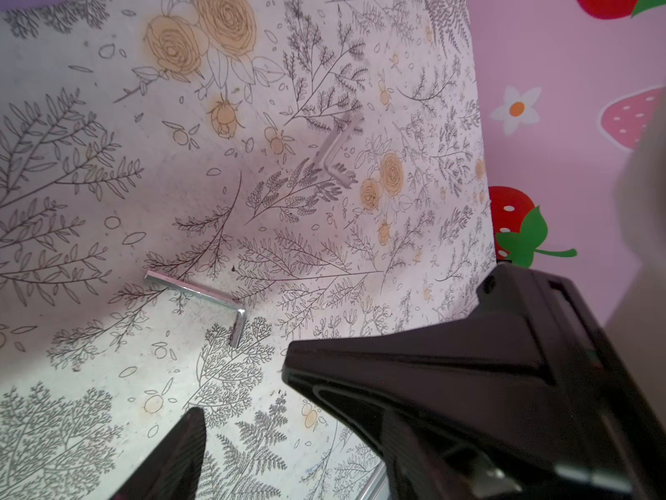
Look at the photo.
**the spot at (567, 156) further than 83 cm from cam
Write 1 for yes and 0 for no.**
0

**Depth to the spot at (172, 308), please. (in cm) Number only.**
14.2

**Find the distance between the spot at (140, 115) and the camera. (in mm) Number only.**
131

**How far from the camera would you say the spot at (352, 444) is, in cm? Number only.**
25.4

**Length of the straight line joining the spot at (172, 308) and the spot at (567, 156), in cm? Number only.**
55.5

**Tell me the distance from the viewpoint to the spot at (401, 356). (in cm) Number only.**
9.5

